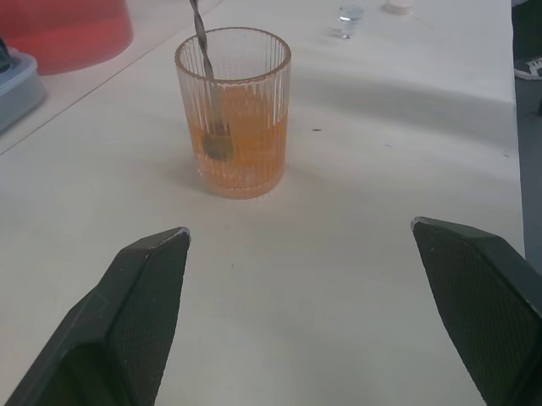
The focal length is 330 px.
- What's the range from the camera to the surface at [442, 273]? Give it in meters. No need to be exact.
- It's roughly 0.09m from the lens.
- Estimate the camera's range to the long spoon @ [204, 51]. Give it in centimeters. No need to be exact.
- 19cm.
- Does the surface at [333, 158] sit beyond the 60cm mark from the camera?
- No
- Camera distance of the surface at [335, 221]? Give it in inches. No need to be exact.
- It's about 9in away.
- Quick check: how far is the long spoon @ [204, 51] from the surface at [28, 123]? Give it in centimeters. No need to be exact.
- Somewhere around 21cm.
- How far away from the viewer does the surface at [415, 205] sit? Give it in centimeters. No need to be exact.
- 24cm from the camera.
